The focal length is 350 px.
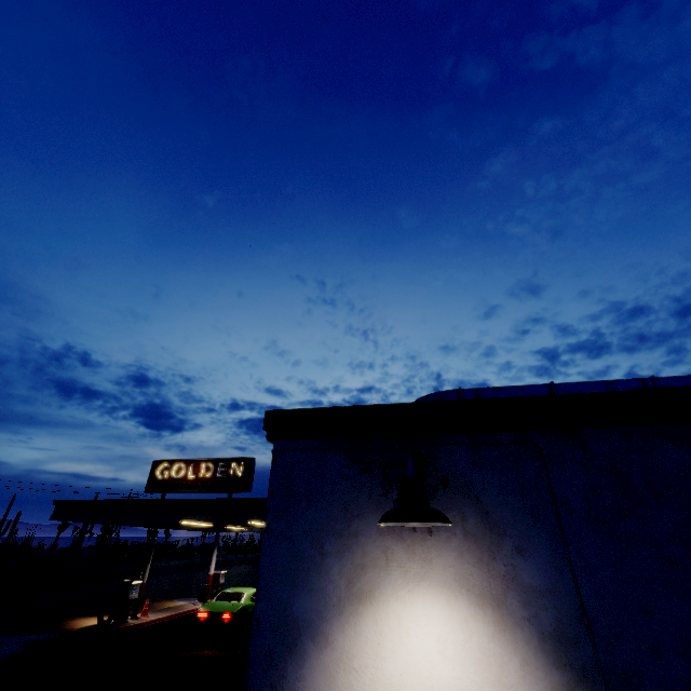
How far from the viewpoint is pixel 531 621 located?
2.20 metres

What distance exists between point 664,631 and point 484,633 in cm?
104

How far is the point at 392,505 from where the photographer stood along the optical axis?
8.79 ft

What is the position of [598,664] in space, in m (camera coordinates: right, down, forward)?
(1.49, 1.88, 2.04)

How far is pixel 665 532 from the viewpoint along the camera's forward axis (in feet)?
7.52

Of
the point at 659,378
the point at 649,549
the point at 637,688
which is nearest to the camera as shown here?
the point at 637,688

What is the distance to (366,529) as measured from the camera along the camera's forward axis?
2633 mm

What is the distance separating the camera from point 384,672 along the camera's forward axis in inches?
87.0

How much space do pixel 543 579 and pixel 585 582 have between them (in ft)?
0.82

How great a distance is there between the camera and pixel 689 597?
212cm

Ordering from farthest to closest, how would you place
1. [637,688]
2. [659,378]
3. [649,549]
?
[659,378]
[649,549]
[637,688]

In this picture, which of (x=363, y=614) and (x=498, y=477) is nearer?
(x=363, y=614)

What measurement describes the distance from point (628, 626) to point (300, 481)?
7.62 feet

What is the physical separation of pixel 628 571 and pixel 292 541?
2292 mm

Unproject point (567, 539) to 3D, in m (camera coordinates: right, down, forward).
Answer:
(1.53, 1.33, 2.38)

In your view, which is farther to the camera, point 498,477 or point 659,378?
point 659,378

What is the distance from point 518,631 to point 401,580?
30.1 inches

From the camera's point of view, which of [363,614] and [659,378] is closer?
[363,614]

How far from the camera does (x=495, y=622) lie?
2.23 meters

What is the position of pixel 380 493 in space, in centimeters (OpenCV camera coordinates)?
(28, 118, 274)

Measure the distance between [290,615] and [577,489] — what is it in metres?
2.25

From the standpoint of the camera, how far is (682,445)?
252 centimetres

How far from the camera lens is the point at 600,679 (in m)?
2.01
